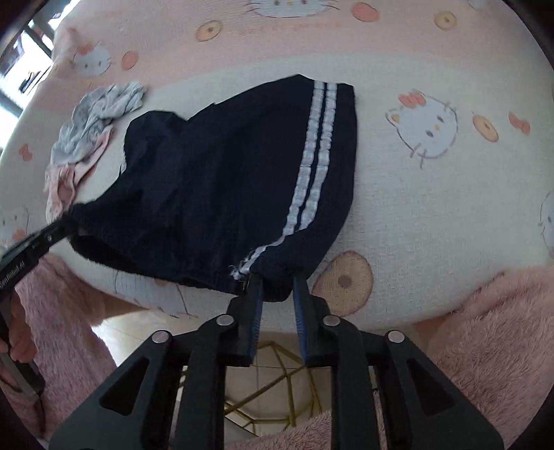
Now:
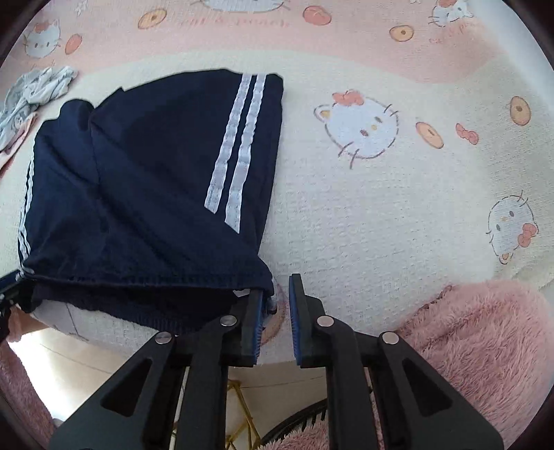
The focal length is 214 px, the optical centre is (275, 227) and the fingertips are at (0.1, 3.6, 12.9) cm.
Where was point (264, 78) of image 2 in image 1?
[335, 88]
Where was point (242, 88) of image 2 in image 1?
[316, 96]
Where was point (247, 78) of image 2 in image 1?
[319, 85]
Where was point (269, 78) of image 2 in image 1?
[340, 87]
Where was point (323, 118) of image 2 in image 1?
[394, 122]
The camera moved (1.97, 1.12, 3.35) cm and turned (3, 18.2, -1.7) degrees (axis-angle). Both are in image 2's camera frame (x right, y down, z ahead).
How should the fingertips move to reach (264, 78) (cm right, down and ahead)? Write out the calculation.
Match in image 1: (335, 88)
Lens distortion: too large to triangulate
Depth ≈ 18.5 cm
Right of the camera ≈ -1.2 cm
Down from the camera ≈ -15.7 cm
From the fingertips = (right, down, depth) - fingertips = (-1.2, -15.7, 18.5) - (0.1, 3.6, 12.9) = (-1.3, -19.3, 5.6) cm
Between the fingers? no
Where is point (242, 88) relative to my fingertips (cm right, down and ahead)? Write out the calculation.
Match in image 1: (316, 96)
Lens distortion: too large to triangulate
Depth ≈ 17.6 cm
Right of the camera ≈ -3.3 cm
Down from the camera ≈ -13.8 cm
From the fingertips = (right, down, depth) - fingertips = (-3.3, -13.8, 17.6) - (0.1, 3.6, 12.9) = (-3.4, -17.4, 4.7) cm
Between the fingers? no
